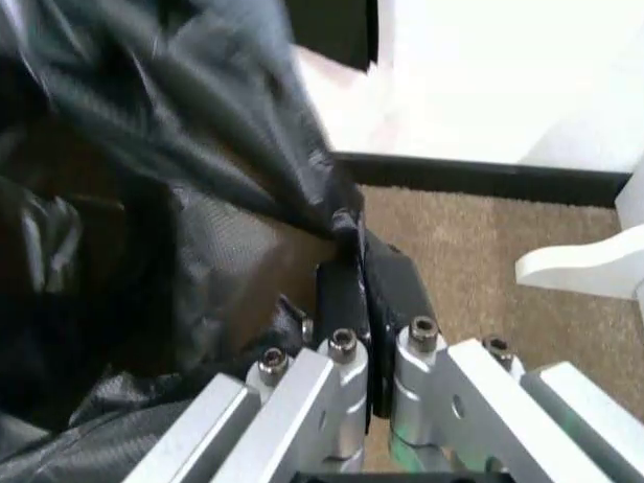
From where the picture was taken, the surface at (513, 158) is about 0.496 m away.
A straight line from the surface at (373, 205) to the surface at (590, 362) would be 0.332 m long.
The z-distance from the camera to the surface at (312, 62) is 0.454 m.
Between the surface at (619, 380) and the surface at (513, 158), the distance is 0.249 m.
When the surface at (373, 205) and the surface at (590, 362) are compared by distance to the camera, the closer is the surface at (590, 362).
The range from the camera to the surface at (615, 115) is 0.422 m.
